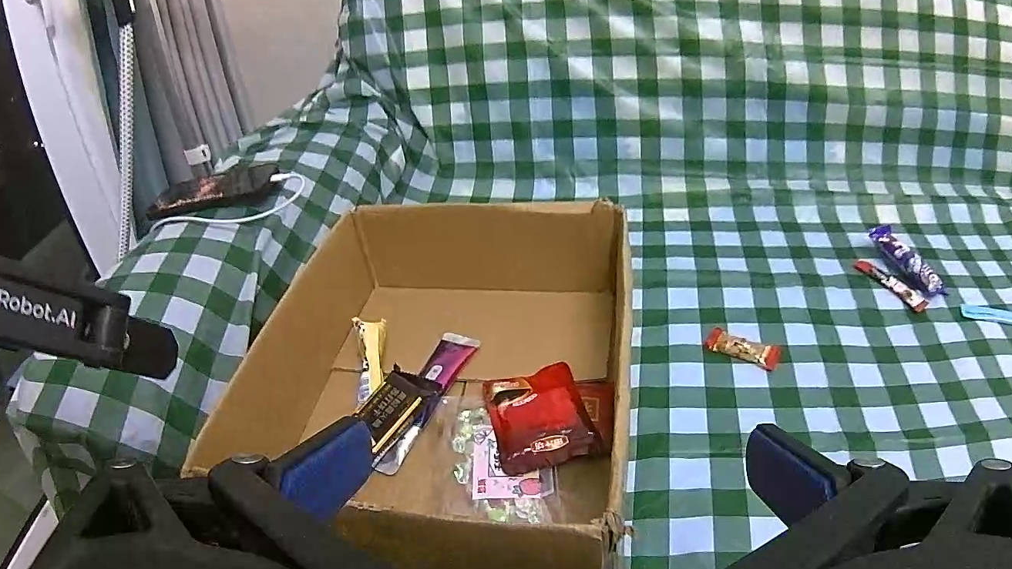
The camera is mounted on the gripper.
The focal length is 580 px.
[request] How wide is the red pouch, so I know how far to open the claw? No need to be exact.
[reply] Approximately 73 mm
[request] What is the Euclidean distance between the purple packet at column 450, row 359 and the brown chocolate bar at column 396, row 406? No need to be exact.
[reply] Approximately 81 mm
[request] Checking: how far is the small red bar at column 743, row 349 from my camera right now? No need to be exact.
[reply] Approximately 534 mm
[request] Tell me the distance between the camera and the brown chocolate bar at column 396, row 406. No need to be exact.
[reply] Approximately 442 mm
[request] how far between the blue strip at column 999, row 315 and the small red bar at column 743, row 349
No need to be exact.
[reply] Approximately 332 mm
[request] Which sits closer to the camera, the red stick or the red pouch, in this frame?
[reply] The red pouch
